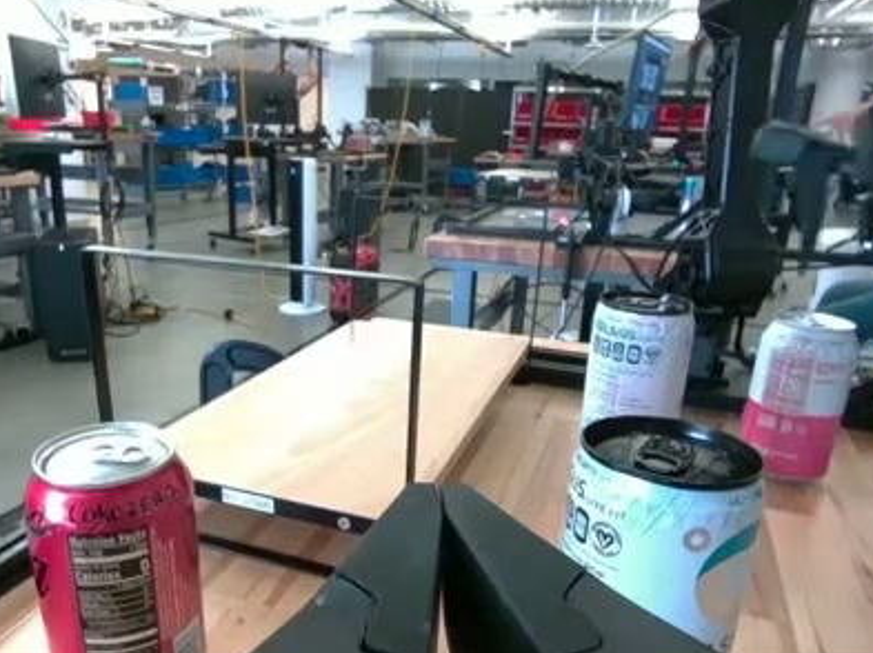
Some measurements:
### The pale can at (x=665, y=487) is where the white-and-pink can at (x=803, y=376) has to end up. Which way does it move, left or right?
left

### Where the red can at (x=112, y=516) is the reference, is the pale can at (x=665, y=487) right or left of it in the photo?
right

### Which way, up or down in the image, would the red can at (x=112, y=516) have to slide to end up at the white-and-pink can at (x=803, y=376)?
up

### Toward the red can at (x=112, y=516): does the white-and-pink can at (x=803, y=376) go closer to the camera or farther from the camera?
closer

